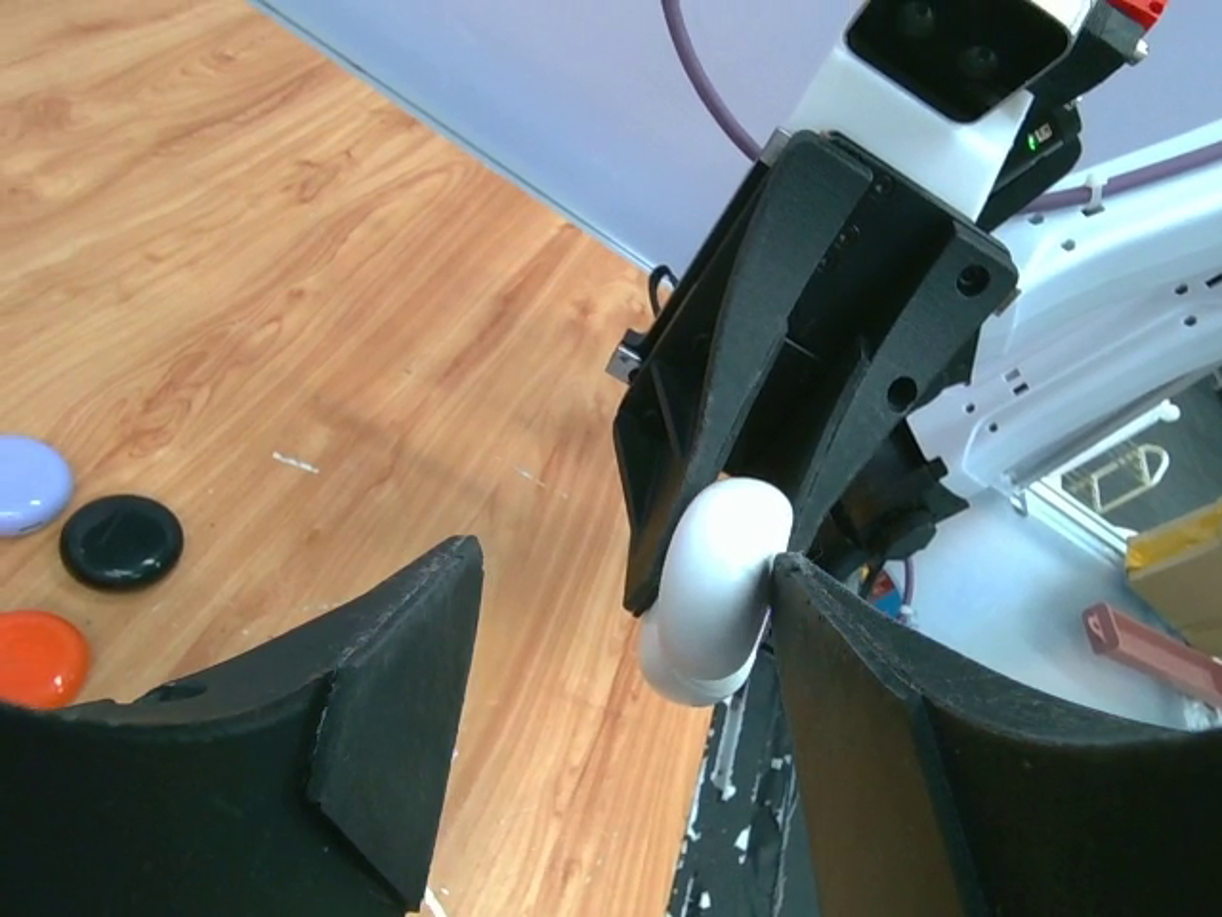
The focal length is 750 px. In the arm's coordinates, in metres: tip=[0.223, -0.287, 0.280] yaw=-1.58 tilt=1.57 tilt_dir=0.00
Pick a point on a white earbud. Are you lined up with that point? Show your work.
White earbud: at (701, 631)
Going straight down, the gripper lands at: (361, 846)
Offset right in the image ≈ 0.019 m
Offset up in the image ≈ -0.011 m (as if seen from straight overhead; perspective puts the point's pixel above the landing spot)
Image right, in the arm's axes = (cos(yaw), sin(yaw)) = (cos(-1.58), sin(-1.58)) = (-0.009, -1.000)
Image up, in the arm's axes = (-sin(yaw), cos(yaw)) = (1.000, -0.009)
Move = offset right · image right + offset up · image up = 0.019 · (-0.009, -1.000) + (-0.011) · (1.000, -0.009) = (-0.011, -0.019) m
Target = tip + move = (0.223, -0.287) + (-0.011, -0.019) = (0.212, -0.306) m
Distance to move = √((-0.011)² + (-0.019)²) = 0.022 m
Lined up (within 0.02 m)? 0.022 ≥ 0.02, so no
